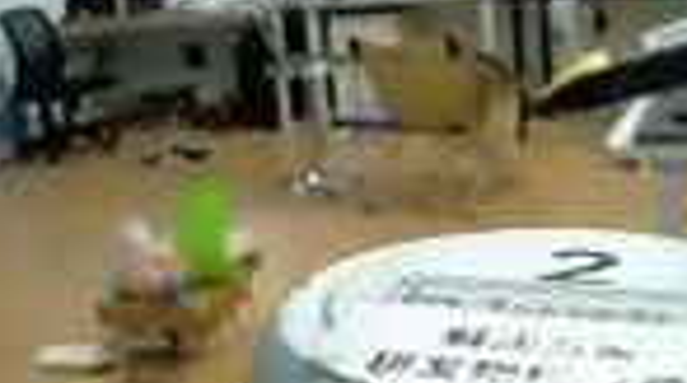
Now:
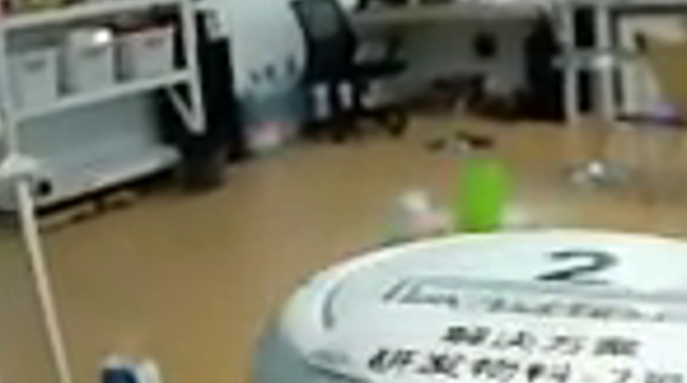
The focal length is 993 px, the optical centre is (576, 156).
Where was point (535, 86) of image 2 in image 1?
[246, 94]
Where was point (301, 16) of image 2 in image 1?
[10, 32]
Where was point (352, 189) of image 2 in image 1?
[73, 213]
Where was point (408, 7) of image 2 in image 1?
[116, 17]
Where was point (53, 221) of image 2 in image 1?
out of view
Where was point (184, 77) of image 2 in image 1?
out of view
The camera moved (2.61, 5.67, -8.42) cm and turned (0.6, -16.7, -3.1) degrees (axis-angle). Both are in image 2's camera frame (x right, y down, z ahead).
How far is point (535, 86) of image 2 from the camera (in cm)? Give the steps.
In image 1: (246, 94)
Lens distortion: too large to triangulate
Depth: about 568.6 cm
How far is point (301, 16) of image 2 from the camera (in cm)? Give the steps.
In image 1: (10, 32)
Lens distortion: too large to triangulate
Depth: about 559.0 cm
